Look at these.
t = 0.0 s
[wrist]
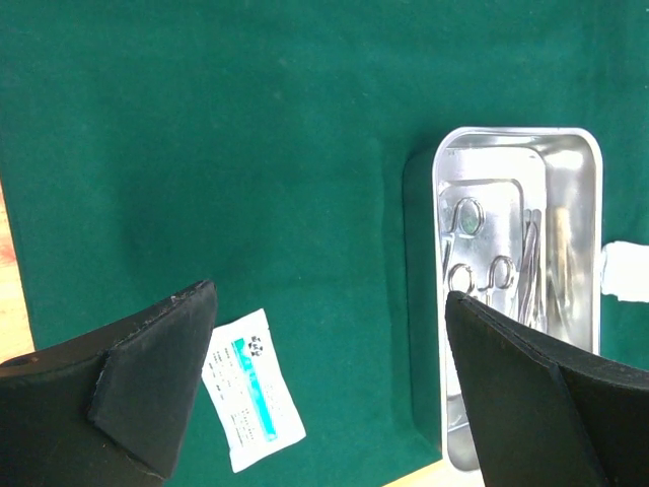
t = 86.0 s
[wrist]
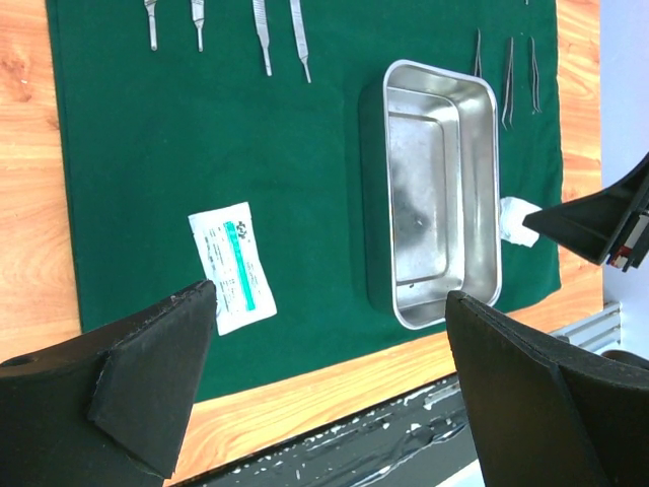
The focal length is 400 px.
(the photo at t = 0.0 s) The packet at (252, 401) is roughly 4.4cm across.
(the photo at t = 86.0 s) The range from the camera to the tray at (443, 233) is 44.0cm.
